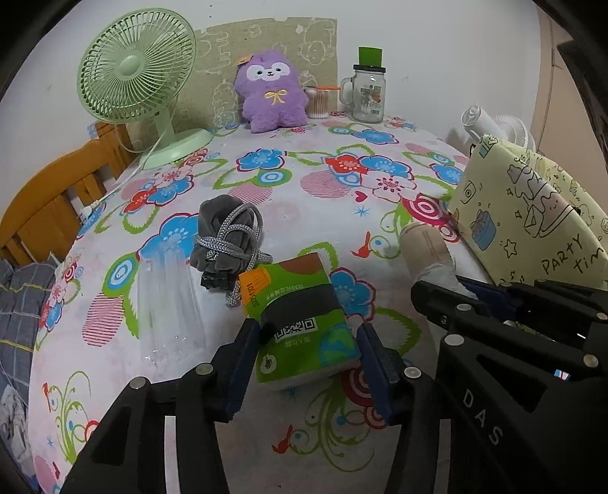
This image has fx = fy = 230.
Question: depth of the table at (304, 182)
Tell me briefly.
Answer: Maybe 25.8 cm.

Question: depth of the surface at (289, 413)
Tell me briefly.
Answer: Maybe 10.8 cm.

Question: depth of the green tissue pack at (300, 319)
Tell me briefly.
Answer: Maybe 11.7 cm.

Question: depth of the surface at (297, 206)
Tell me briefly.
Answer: Maybe 22.7 cm.

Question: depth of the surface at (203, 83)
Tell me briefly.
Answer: Maybe 39.1 cm.

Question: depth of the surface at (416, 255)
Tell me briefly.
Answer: Maybe 13.5 cm.

